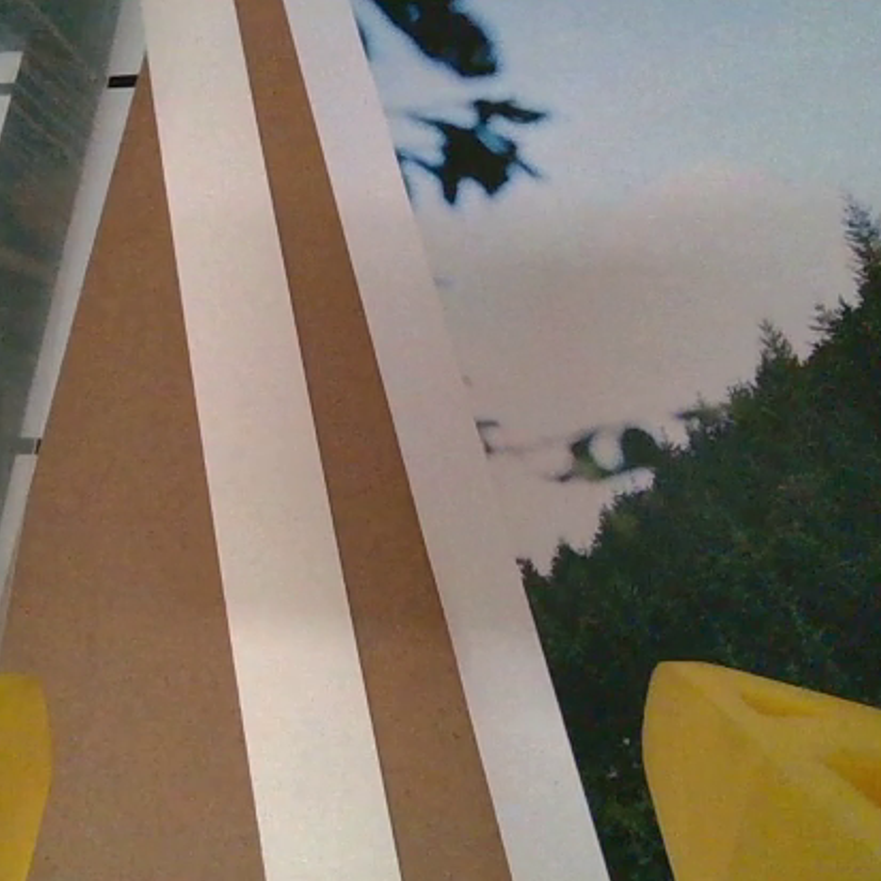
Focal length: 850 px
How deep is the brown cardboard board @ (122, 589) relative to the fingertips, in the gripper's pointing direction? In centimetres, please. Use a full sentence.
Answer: The along-axis distance from the fingertips to the brown cardboard board @ (122, 589) works out to 7 cm.
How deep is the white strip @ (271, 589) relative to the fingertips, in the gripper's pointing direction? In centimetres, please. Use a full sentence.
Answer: The along-axis distance from the fingertips to the white strip @ (271, 589) works out to 7 cm.
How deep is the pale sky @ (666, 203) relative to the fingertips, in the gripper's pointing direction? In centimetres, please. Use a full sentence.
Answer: The along-axis distance from the fingertips to the pale sky @ (666, 203) works out to 11 cm.
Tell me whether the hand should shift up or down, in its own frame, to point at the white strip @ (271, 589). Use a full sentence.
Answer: For pointing at the white strip @ (271, 589), the required vertical shift in gripper coordinates is down.
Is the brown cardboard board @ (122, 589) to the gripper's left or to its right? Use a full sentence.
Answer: With the gripper as reference, the brown cardboard board @ (122, 589) sits to the left.
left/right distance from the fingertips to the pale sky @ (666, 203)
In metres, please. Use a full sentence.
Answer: The arm's lateral step to align the jaws with the pale sky @ (666, 203) is 0.07 m right.
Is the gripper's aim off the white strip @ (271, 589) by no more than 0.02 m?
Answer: No.
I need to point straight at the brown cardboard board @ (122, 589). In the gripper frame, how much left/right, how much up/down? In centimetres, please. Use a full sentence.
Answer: The in-plane displacement from the gripper axis to the brown cardboard board @ (122, 589) amounts to 4 cm left and 4 cm down.
